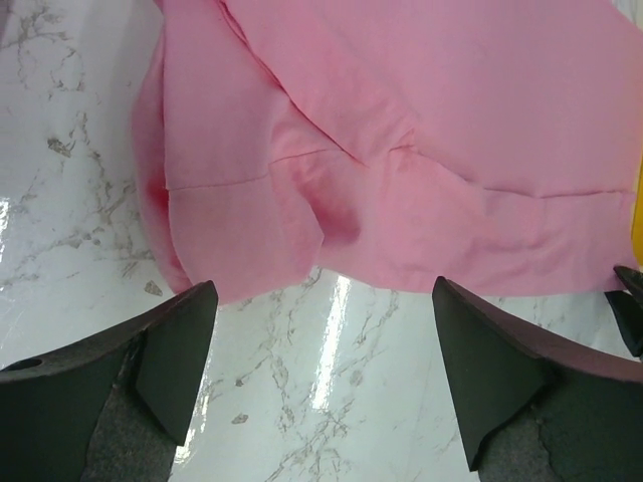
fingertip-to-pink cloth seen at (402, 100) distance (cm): 20.6
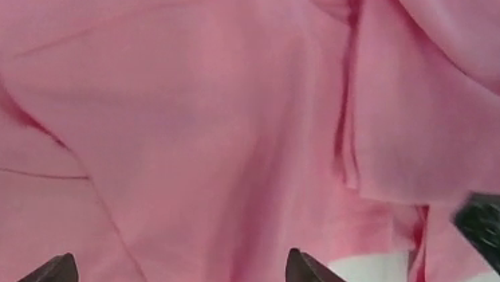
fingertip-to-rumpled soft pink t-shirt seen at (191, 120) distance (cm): 11.2
